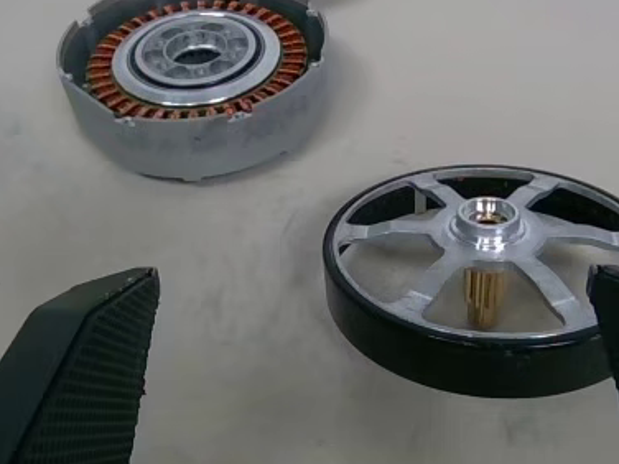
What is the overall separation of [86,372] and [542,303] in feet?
0.412

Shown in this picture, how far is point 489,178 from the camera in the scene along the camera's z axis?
0.194 m

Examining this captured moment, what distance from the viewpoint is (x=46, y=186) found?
0.219m

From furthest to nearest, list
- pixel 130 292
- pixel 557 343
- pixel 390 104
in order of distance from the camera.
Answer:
pixel 390 104 > pixel 557 343 > pixel 130 292

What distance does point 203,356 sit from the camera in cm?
17.6

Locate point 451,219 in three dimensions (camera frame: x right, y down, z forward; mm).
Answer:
(37, -3, 170)

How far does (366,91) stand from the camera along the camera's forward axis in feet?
0.808

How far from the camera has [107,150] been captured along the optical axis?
22.0 centimetres

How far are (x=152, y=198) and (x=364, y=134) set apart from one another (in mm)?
77

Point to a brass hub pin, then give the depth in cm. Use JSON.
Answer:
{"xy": [488, 298], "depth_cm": 16.6}

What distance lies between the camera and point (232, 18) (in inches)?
9.55

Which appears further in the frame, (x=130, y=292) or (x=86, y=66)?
(x=86, y=66)

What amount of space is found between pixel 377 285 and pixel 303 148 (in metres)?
0.065

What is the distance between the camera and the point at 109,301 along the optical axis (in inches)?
3.29

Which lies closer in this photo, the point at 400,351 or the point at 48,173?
the point at 400,351

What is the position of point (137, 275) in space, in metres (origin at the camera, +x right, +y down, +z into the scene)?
(-0.025, 0.006, 0.096)

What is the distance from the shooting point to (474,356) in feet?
0.451
